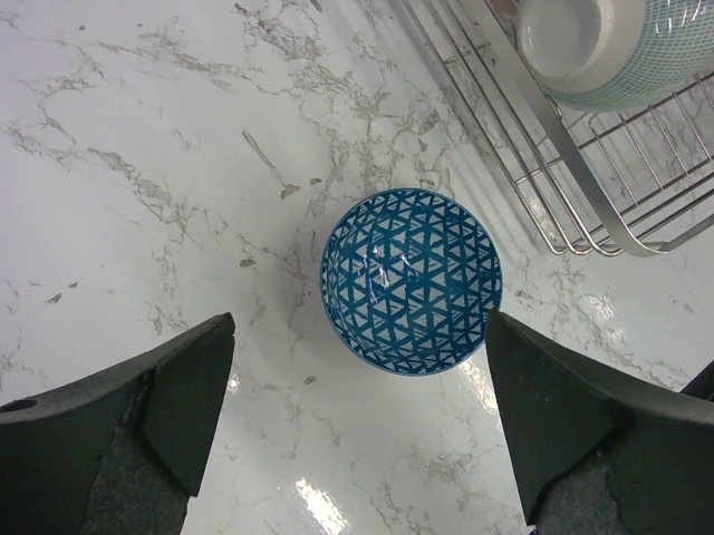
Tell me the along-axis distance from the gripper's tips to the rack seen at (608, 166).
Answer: around 23 centimetres
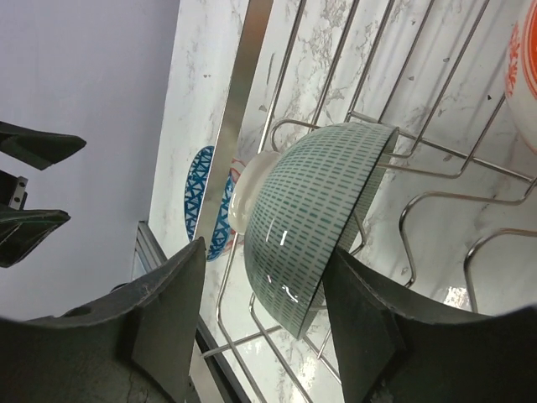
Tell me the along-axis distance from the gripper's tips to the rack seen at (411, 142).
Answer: around 9 centimetres
